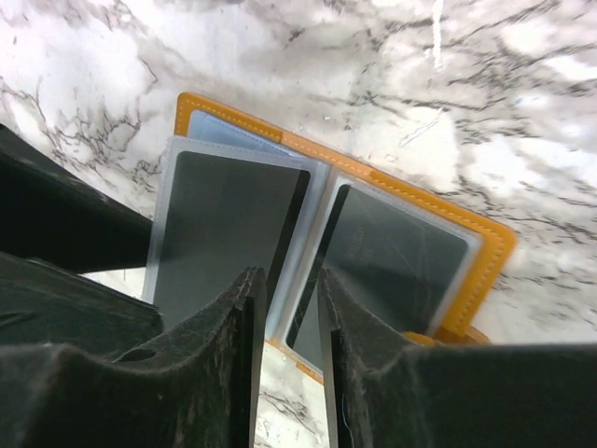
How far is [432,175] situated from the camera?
0.151 meters

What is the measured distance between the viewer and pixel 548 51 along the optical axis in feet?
0.411

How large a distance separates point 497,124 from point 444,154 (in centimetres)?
2.0

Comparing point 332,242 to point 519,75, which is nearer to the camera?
point 519,75

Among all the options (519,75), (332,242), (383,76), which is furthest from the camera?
(332,242)

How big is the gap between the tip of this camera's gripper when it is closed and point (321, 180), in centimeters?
4.5

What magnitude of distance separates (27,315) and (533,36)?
171mm

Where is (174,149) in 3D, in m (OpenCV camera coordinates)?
(-0.054, -0.032, 0.177)

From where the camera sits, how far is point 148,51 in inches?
8.12

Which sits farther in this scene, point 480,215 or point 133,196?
point 133,196

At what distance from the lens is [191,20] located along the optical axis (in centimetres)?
18.9

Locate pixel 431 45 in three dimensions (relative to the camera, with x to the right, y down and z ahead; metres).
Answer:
(0.047, -0.063, 0.142)

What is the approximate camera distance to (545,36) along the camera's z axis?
0.125 m

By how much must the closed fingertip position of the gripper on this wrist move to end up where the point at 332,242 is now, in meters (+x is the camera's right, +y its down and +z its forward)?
(0.018, -0.012, 0.025)

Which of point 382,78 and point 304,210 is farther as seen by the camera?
point 304,210

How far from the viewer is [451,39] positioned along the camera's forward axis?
13.8 cm

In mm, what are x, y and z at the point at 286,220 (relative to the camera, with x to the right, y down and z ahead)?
(-5, -1, 178)

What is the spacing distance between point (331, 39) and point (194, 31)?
71 millimetres

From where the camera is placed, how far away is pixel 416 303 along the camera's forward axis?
159 mm

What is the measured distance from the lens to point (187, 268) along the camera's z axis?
18.2 cm

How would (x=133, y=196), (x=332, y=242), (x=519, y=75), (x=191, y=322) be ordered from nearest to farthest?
(x=191, y=322) → (x=519, y=75) → (x=332, y=242) → (x=133, y=196)

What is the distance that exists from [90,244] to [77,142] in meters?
0.124

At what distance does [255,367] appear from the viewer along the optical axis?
0.400 ft

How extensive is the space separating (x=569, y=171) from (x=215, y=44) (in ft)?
0.500

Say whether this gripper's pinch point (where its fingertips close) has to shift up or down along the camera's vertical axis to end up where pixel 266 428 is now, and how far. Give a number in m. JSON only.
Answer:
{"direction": "down", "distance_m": 0.095}

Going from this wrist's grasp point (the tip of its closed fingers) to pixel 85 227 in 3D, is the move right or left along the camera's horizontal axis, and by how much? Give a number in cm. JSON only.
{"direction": "left", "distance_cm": 7.8}

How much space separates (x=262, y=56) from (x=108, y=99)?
10.6 cm
